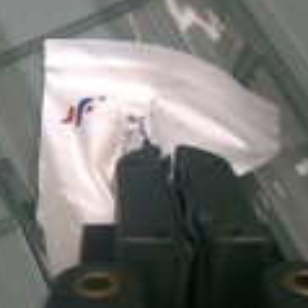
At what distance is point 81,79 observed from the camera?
0.525 ft

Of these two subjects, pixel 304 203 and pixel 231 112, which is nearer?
pixel 231 112

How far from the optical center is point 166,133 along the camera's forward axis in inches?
5.36

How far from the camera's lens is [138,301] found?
2.63 inches

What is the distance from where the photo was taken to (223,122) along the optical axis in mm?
131

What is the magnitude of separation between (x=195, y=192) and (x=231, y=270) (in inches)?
0.63

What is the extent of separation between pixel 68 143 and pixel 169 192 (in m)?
0.07

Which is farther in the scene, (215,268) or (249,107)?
(249,107)

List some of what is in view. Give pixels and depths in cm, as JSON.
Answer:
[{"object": "packet", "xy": [141, 125], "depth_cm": 14.3}]

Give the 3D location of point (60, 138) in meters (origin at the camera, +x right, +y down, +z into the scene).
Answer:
(-0.026, -0.004, 0.154)

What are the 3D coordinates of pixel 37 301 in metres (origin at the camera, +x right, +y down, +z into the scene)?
(-0.031, 0.039, 0.146)

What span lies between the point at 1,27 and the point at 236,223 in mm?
121

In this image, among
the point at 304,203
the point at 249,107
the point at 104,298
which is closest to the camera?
the point at 104,298

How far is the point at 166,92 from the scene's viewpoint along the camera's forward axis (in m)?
0.14

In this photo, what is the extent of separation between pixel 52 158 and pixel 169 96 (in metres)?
0.04

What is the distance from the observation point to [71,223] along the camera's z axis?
0.437 feet

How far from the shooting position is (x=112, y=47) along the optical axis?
16.0cm

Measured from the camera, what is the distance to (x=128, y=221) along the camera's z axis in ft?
0.27
